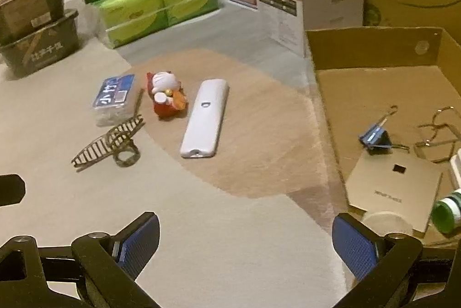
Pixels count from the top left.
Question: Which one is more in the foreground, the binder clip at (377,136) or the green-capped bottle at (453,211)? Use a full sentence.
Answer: Looking at the binder clip at (377,136) and the green-capped bottle at (453,211), the camera sits closer to the green-capped bottle.

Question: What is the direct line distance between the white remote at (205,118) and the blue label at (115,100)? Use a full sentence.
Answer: The segment joining the white remote at (205,118) and the blue label at (115,100) has a length of 12.8 cm.

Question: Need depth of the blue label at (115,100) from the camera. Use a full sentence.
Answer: In this image, the depth of the blue label at (115,100) is roughly 42.6 cm.

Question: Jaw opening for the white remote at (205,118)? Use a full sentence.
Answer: In reality, the white remote at (205,118) is 4.0 cm wide.

